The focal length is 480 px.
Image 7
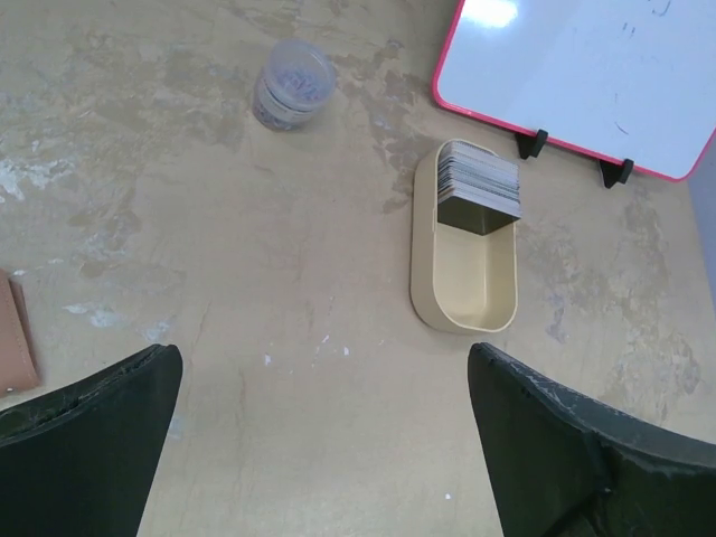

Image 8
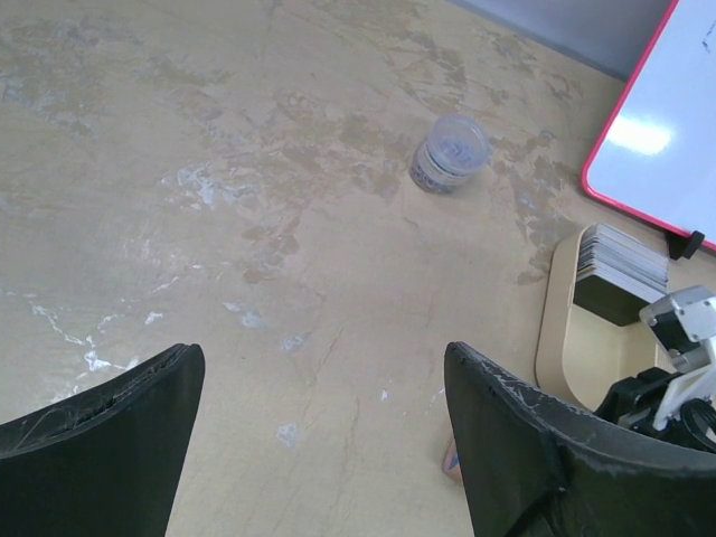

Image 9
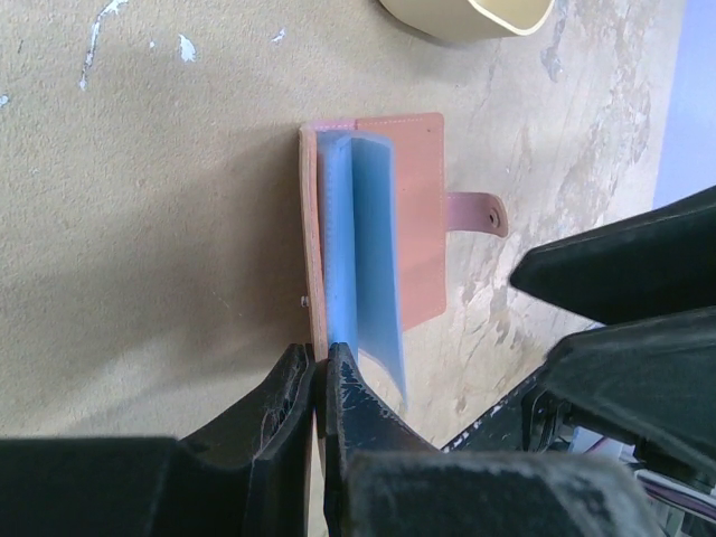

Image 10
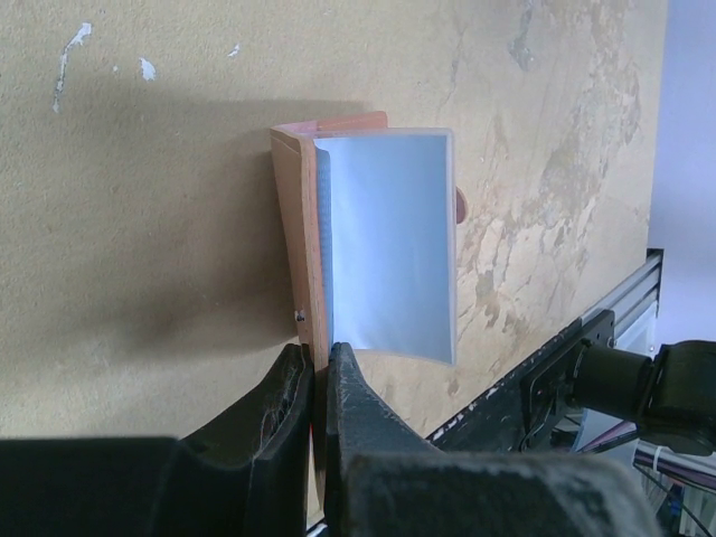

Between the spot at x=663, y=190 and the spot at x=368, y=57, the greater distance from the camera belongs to the spot at x=663, y=190.
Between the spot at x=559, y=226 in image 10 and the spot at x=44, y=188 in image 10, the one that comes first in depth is the spot at x=44, y=188 in image 10.
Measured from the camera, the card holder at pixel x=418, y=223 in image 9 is 22.8 centimetres away.
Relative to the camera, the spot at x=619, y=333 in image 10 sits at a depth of 57.4 centimetres.
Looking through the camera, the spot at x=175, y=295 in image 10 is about 18.2 centimetres away.
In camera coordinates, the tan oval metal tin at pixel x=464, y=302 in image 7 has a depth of 48.6 centimetres.
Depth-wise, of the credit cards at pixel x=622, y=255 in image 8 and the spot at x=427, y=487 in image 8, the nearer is the spot at x=427, y=487 in image 8.
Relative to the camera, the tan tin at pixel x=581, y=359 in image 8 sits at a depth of 46.2 centimetres.
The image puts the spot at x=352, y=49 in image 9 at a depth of 19.4 centimetres.
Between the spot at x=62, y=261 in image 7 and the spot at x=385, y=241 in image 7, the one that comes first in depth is the spot at x=62, y=261 in image 7.
